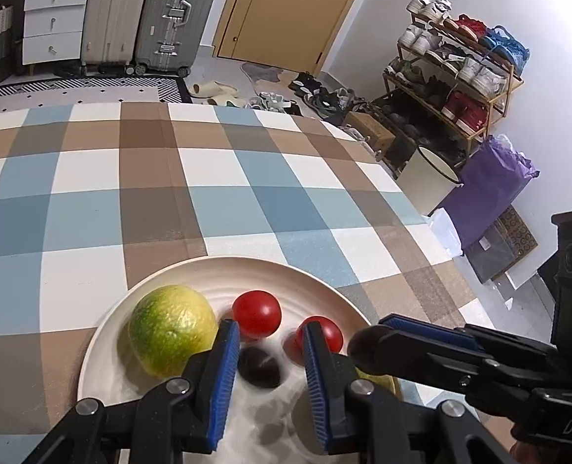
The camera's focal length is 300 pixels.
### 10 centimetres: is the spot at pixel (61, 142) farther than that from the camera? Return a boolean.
True

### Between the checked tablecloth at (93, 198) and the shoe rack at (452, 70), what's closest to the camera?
The checked tablecloth.

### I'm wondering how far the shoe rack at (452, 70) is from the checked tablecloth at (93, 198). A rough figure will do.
Roughly 151 centimetres.

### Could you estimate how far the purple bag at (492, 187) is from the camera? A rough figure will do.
Roughly 108 centimetres.

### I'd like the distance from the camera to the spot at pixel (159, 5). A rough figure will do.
Roughly 110 centimetres.

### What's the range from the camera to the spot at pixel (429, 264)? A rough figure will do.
Roughly 34 centimetres.

